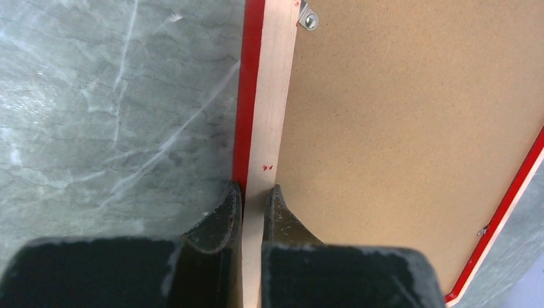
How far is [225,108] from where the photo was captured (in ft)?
0.441

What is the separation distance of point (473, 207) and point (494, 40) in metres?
0.177

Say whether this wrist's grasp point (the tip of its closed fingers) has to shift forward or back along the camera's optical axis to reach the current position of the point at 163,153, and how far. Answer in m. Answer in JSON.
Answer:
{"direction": "back", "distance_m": 0.019}

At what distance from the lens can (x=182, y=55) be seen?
0.116 m

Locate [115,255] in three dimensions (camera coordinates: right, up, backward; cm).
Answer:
(-1.9, -1.2, -3.3)

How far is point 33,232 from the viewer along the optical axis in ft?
0.393

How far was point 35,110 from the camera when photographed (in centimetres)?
10.2

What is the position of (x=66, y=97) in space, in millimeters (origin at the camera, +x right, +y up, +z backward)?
(-78, 22, -104)

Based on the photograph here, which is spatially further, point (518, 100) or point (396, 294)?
point (518, 100)

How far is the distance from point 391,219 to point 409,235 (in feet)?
0.140

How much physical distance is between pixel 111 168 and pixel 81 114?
0.086 ft

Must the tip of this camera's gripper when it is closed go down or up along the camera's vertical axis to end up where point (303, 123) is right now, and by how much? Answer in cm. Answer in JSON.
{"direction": "up", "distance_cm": 3.5}

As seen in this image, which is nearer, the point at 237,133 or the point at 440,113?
the point at 237,133

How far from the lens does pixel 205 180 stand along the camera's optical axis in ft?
0.481

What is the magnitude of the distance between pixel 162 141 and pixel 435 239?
28.5cm

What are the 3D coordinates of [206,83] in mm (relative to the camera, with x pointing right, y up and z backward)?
(-29, 33, -125)

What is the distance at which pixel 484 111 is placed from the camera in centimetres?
21.6

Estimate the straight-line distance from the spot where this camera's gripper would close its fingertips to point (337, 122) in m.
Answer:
0.058

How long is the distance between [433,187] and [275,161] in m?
0.167

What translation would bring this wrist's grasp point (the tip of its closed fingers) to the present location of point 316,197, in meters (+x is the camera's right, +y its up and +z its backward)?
(0.036, -0.010, -0.031)

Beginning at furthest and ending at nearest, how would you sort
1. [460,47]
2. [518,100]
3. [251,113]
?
[518,100] > [460,47] > [251,113]

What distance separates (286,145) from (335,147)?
0.034 metres

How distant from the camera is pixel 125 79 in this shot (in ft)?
0.363

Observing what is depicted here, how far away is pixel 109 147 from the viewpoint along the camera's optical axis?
0.390 ft

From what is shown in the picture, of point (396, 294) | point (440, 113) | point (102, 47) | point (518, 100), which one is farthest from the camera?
point (518, 100)

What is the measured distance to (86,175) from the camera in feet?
0.392

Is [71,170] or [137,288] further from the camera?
[71,170]
